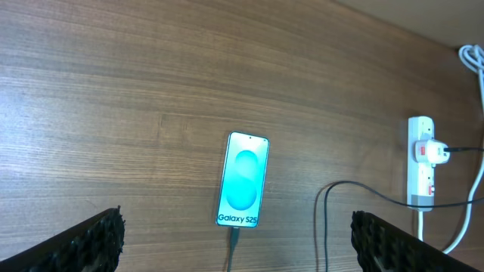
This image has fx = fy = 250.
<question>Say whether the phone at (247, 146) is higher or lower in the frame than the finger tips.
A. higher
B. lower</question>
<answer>A</answer>
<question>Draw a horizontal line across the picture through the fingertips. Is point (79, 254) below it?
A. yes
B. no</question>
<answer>A</answer>
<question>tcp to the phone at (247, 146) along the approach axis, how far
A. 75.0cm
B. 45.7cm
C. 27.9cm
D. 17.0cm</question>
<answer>C</answer>
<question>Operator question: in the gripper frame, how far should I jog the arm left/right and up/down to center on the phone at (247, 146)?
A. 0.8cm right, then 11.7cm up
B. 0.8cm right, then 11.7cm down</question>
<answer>B</answer>
